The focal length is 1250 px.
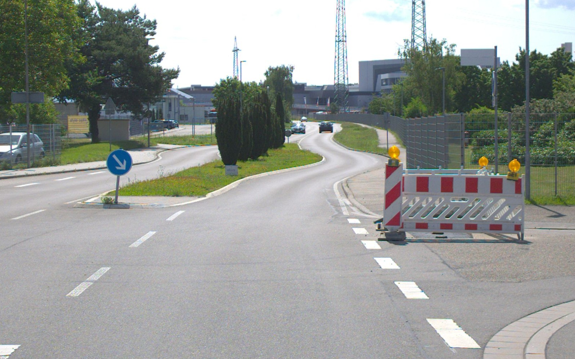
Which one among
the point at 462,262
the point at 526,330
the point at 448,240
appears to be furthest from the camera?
the point at 448,240

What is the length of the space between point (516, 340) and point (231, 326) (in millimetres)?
2388

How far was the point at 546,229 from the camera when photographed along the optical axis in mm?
22809

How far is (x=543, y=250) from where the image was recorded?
1829 cm

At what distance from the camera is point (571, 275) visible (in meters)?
15.0

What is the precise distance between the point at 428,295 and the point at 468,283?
4.04 ft

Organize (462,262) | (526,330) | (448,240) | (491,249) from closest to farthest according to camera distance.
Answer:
(526,330) → (462,262) → (491,249) → (448,240)

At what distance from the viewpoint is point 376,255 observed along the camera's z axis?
17204 millimetres

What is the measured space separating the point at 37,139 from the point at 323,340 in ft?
157

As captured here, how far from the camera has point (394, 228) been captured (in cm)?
2244

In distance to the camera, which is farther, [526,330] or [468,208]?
[468,208]

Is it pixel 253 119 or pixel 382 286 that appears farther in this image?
pixel 253 119

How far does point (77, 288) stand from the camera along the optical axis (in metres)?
13.1

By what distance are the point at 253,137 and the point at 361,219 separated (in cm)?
3063

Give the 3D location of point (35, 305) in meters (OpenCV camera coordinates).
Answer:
(-2.36, 1.18, 11.65)

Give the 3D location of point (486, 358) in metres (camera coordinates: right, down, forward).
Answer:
(1.46, 1.31, 9.23)

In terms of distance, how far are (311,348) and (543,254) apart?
8622mm

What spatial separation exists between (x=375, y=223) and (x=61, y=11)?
4619 cm

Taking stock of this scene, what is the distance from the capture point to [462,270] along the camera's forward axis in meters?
15.6

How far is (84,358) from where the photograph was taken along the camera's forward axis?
9.02 metres

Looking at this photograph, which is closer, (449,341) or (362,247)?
(449,341)

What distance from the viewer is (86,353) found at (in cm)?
914

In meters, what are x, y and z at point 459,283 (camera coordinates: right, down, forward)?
(1.94, 1.16, 14.08)
